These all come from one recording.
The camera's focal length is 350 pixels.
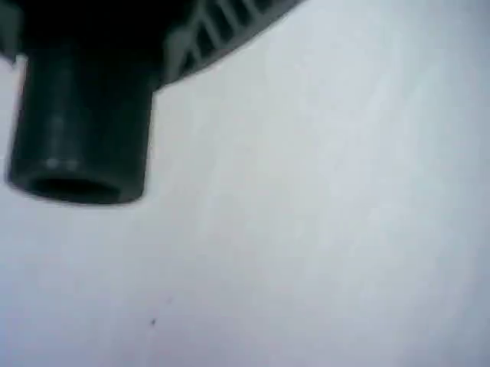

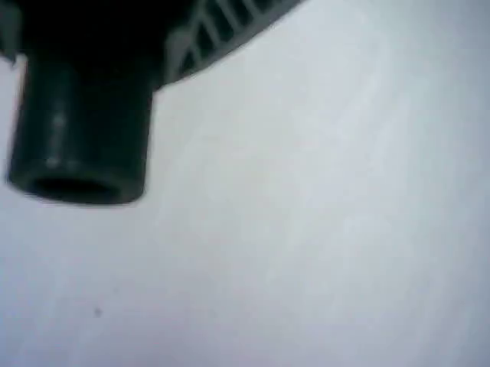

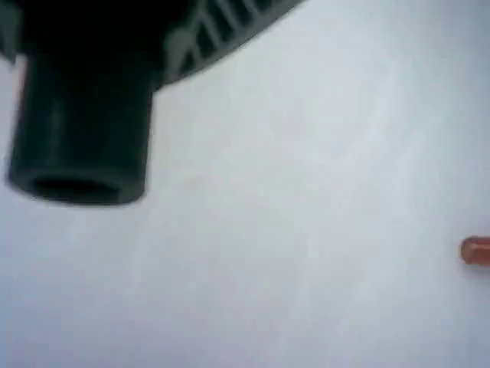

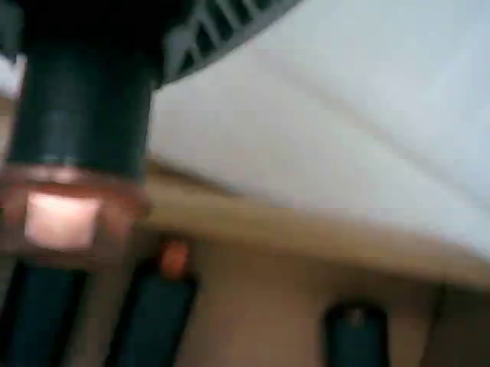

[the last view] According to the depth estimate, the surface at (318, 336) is 20.7 cm from the camera.
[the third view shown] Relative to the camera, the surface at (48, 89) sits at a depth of 6.4 cm.
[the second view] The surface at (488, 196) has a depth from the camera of 26.4 cm.
